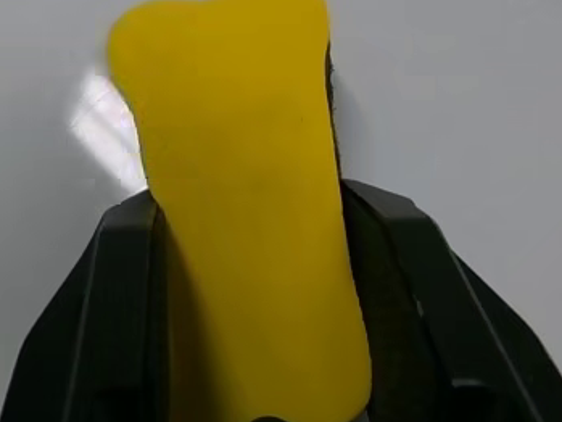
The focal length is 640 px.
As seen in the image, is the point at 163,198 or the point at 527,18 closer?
the point at 163,198

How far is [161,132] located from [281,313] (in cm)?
3.1

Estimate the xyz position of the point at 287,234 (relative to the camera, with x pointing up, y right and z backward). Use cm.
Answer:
(-0.3, 0.1, -8.8)

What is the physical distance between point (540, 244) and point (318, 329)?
0.158ft

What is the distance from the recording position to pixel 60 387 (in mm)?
62

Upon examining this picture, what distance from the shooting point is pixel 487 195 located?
0.117 meters

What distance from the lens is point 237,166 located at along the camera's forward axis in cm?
9.0

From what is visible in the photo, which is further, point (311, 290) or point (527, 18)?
point (527, 18)

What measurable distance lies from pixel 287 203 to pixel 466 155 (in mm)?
45

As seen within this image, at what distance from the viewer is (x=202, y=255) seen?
0.293ft

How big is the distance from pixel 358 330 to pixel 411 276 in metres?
0.017

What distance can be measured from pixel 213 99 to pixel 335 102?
0.035 m

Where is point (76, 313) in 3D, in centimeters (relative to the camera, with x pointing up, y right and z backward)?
(-1.1, -2.2, -6.9)

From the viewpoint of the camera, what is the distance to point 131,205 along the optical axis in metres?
0.091

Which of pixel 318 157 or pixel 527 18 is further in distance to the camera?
pixel 527 18

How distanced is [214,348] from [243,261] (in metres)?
0.013

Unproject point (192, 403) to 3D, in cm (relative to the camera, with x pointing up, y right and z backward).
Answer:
(-2.7, -1.2, -9.0)

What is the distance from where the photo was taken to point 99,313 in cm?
6.8

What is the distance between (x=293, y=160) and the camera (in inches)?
3.54

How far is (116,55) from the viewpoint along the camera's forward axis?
0.313ft

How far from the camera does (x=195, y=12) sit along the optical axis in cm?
9.6
